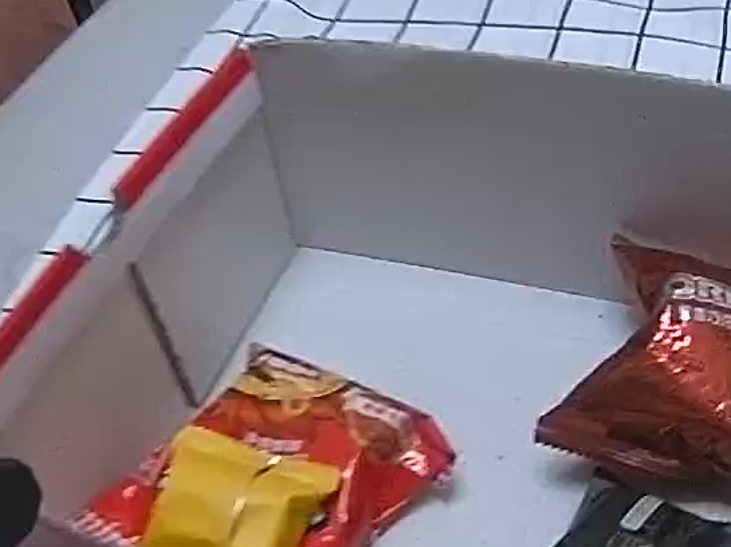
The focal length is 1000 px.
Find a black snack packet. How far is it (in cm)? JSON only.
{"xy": [629, 540], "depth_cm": 30.3}
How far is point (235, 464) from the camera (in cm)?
31.4
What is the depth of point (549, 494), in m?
0.352
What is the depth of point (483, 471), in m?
0.361
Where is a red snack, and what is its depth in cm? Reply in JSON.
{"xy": [667, 408], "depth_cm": 32.1}
